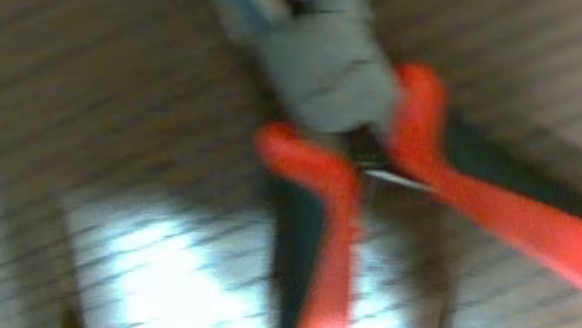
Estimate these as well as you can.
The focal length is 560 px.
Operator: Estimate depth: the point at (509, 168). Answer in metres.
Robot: 0.081
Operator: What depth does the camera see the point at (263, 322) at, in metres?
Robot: 0.094
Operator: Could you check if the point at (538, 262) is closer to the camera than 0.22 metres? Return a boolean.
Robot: true
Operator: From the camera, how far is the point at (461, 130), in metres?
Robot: 0.080
